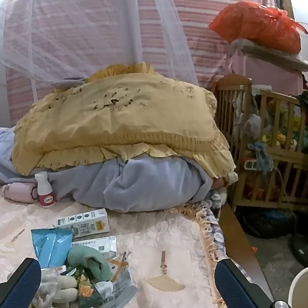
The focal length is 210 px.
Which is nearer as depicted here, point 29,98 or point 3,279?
point 3,279

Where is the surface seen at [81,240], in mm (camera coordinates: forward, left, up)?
(430, 163, -191)

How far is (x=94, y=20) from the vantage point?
541 millimetres

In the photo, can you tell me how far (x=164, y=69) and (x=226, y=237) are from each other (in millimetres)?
635

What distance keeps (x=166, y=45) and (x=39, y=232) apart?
0.758 meters

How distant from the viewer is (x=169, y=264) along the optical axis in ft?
1.172

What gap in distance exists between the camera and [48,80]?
664mm

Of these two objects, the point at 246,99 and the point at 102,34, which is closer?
the point at 102,34

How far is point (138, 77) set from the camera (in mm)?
663

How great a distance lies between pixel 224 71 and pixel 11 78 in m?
1.680

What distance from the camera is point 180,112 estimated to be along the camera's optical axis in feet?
1.863

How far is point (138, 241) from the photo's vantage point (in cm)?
42.9

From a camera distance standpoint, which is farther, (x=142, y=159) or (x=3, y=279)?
(x=142, y=159)

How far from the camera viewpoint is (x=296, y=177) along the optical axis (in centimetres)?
101.4

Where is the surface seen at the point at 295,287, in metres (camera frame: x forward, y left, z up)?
(0.293, -0.299, -0.237)

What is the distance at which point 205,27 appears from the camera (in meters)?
1.442

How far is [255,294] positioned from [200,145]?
1.548 feet
